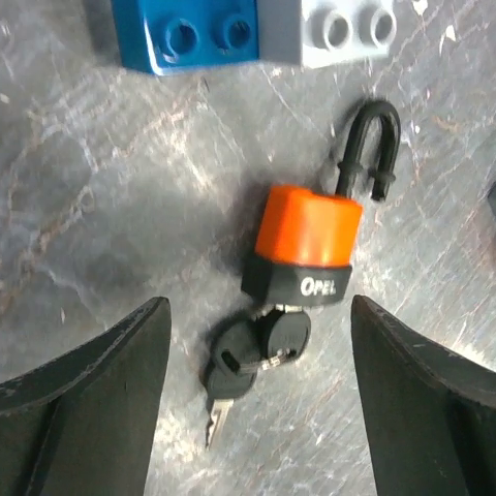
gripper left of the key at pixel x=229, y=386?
no
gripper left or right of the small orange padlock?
left
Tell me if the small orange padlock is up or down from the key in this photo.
up
